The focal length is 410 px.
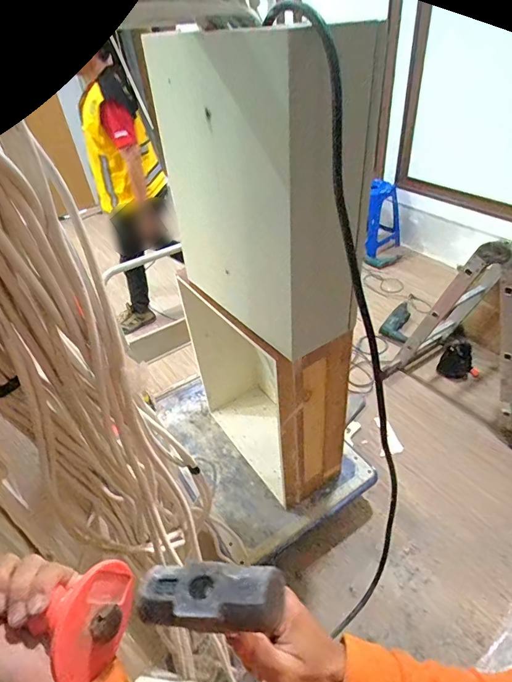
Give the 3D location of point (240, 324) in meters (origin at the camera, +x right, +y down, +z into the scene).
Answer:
(-0.041, -0.042, 1.063)

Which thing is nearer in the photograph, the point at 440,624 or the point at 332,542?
the point at 440,624

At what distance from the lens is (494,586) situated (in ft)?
4.418

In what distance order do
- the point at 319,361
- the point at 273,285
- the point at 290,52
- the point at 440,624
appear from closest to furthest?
the point at 290,52 < the point at 273,285 < the point at 319,361 < the point at 440,624

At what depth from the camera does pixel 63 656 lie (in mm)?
264

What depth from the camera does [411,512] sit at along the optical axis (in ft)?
5.148

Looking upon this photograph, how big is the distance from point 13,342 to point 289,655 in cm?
39.2

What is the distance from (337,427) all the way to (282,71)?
1016 mm

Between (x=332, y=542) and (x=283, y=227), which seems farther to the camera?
(x=332, y=542)

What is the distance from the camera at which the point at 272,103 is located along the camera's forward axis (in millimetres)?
636

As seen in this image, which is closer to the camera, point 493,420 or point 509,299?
point 509,299

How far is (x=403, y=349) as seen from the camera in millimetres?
2294

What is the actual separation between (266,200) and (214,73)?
9.41 inches

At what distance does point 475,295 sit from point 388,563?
1.155 m

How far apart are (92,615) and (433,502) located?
159.8 centimetres

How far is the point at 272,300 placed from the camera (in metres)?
0.895

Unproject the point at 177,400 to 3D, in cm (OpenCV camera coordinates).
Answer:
(-35.2, 26.8, 184.3)

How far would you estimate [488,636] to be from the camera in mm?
1252

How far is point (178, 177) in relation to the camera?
100.2 centimetres

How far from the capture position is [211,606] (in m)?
0.274

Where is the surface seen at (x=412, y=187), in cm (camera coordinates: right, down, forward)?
(94.7, -92.9, 247.6)

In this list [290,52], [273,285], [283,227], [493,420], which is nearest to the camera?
[290,52]

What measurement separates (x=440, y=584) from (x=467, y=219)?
1.944 metres
